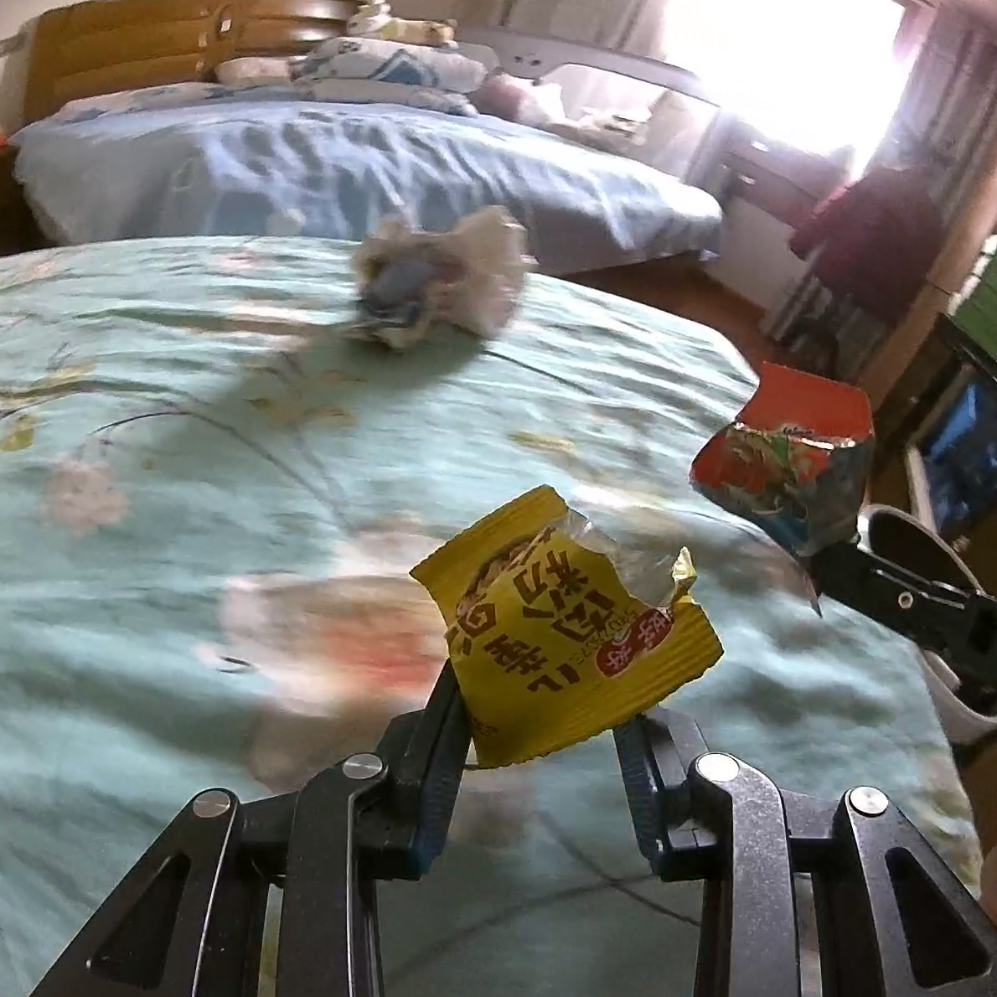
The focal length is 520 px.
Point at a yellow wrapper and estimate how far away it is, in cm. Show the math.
Pixel: (560, 653)
Endpoints: (449, 653), (691, 567)
Apparent span = √((691 - 449)² + (653 - 567)²) = 257 px
Physical span ≈ 5.2 cm
Distance = focal length × physical span / apparent span = 520 × 5.2 / 257 = 10.5 cm
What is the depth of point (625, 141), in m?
1.53
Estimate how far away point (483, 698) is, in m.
0.10
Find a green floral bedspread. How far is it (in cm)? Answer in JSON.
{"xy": [168, 501], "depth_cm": 14.6}
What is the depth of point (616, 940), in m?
0.10
